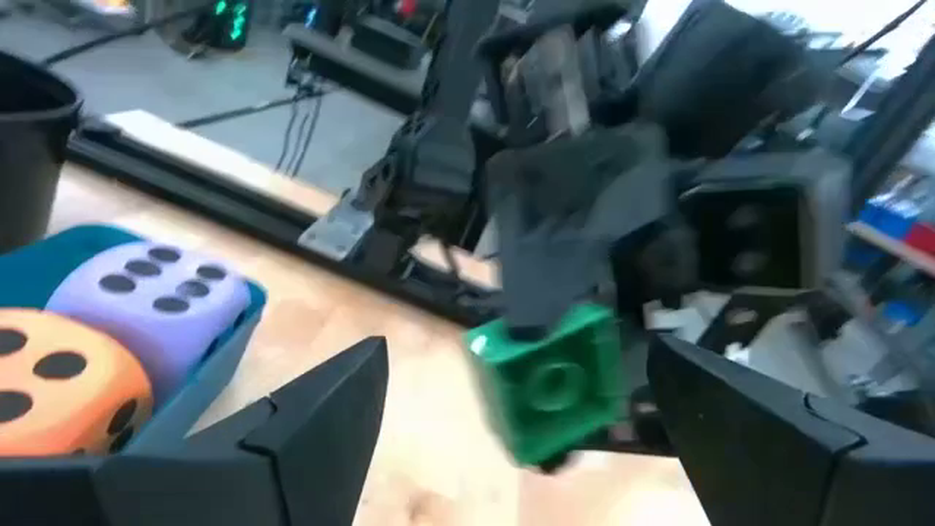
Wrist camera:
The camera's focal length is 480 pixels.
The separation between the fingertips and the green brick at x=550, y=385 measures 2 cm.
